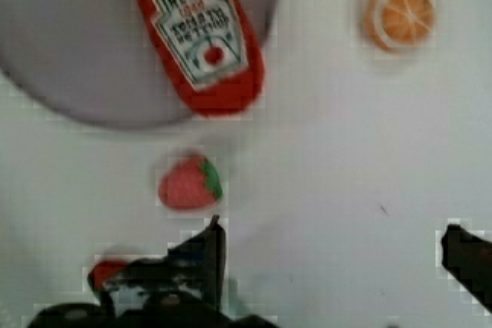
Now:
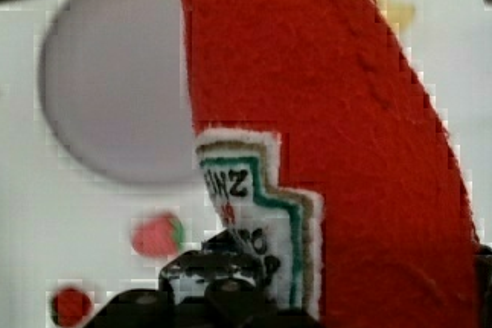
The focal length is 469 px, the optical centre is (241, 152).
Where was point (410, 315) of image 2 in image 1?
moved
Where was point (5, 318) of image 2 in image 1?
out of view
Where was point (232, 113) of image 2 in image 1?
moved
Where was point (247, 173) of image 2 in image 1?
moved
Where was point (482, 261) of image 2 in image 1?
on the gripper
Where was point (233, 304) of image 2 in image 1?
on the gripper
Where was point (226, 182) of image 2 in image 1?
moved
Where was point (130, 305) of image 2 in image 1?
on the gripper
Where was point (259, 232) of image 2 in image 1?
moved
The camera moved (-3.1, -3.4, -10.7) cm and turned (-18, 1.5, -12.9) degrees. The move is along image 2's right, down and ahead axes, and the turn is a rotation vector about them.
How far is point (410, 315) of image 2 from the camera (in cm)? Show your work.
Same point in image 1: it moved, so can't triangulate
Depth ≈ 13.0 cm
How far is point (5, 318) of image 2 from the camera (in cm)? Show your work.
Same point in image 1: out of view, so can't triangulate
Depth ≈ 51.0 cm
